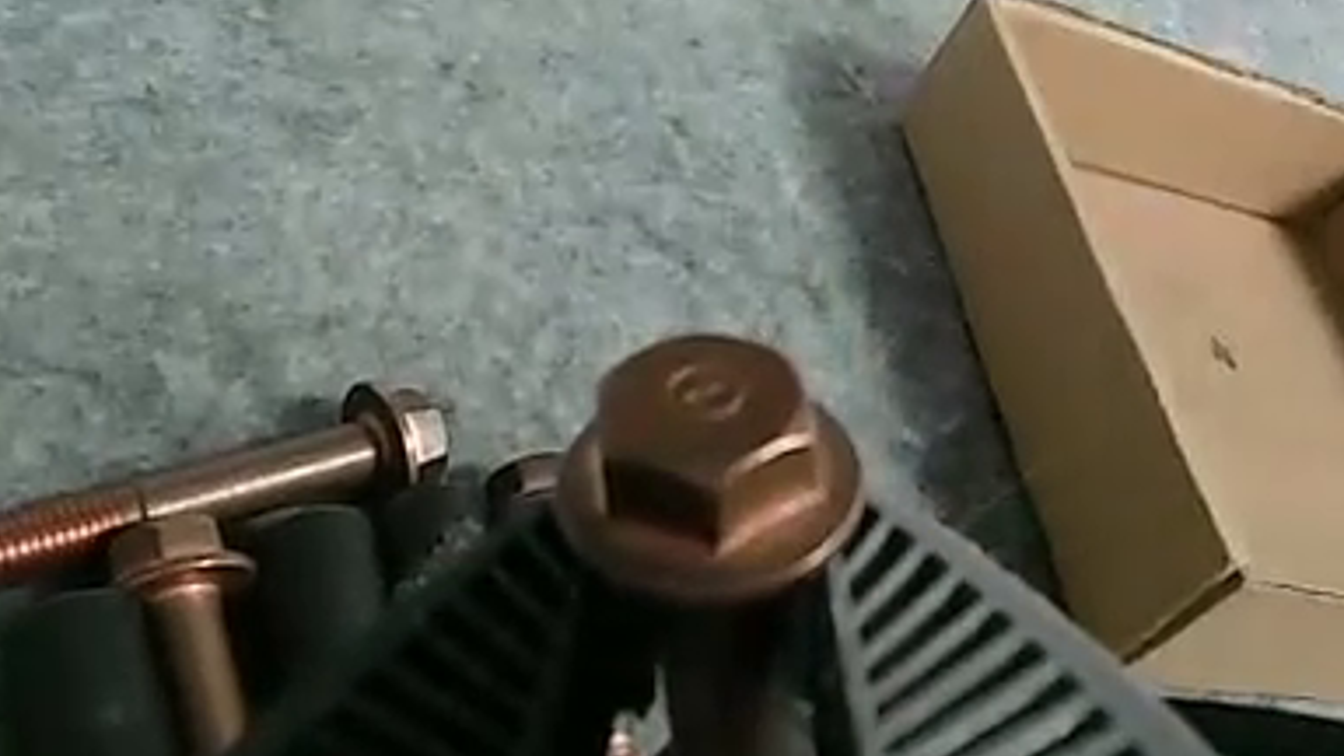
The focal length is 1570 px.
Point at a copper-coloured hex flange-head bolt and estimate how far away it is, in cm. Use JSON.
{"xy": [708, 488], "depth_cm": 10.7}
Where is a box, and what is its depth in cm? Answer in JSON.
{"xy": [1314, 460], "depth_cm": 37.8}
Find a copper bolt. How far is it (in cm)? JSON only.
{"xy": [390, 435], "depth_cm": 23.9}
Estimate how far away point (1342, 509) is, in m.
0.371
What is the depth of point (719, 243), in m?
0.323
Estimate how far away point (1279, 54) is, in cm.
51.4
